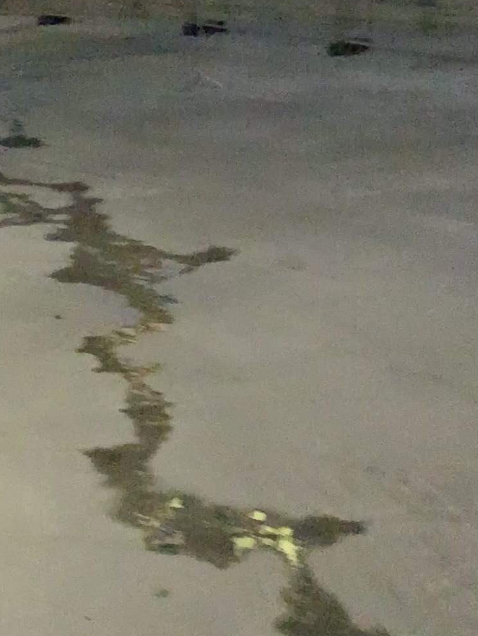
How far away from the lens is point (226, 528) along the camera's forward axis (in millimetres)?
2741

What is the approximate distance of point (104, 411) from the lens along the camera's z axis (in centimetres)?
342

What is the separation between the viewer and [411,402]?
11.6 feet

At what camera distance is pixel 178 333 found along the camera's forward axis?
13.5 ft

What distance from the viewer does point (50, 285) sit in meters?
4.71

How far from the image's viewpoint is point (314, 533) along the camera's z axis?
2.73m

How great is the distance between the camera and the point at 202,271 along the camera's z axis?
16.3 ft

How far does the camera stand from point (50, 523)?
2743 millimetres
